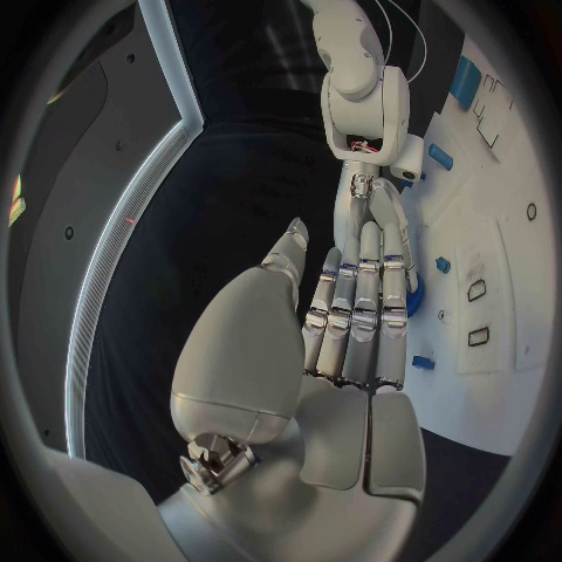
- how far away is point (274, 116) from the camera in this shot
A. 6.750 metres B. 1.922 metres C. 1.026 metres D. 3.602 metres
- C
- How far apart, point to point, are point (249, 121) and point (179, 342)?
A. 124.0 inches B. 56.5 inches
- B
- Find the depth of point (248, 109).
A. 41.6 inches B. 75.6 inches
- A
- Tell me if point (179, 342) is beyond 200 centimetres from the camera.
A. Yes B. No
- B
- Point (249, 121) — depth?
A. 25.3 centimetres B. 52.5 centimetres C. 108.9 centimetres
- C
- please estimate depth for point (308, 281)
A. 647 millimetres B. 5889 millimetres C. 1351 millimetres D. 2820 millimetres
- A
